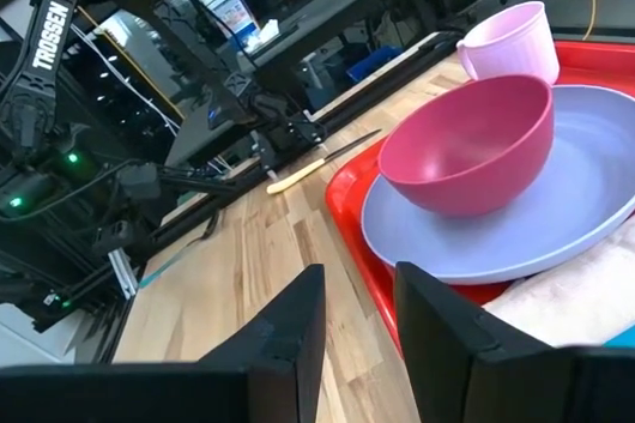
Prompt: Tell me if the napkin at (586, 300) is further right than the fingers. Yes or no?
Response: Yes

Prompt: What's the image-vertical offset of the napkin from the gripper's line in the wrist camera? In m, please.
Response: Down by 0.082m

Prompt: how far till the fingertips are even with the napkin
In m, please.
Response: Approximately 0.114m

